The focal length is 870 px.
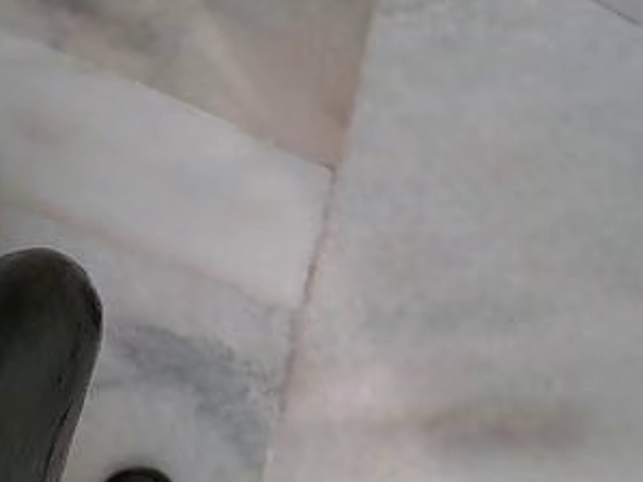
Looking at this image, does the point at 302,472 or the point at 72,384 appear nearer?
the point at 72,384

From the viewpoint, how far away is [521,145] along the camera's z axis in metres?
0.689

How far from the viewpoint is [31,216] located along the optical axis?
0.631 meters

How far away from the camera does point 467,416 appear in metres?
0.655

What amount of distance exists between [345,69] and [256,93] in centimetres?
7.0

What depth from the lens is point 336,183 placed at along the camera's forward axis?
66.5 centimetres

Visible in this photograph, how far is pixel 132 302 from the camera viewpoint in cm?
63.2

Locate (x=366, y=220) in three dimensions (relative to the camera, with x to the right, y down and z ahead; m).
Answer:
(0.033, -0.015, 0.664)

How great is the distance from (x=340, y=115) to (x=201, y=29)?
0.125m

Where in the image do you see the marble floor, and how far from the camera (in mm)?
[497,162], 684 mm

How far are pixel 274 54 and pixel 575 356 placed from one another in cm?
32.1

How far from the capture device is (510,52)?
69.7 centimetres

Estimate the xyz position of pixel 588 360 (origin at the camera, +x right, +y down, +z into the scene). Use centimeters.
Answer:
(19.9, 9.0, 67.4)

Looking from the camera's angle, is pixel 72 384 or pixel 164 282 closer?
pixel 72 384

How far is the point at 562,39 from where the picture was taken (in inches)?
27.74

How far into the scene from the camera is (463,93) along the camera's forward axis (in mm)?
688

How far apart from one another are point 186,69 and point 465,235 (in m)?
0.246
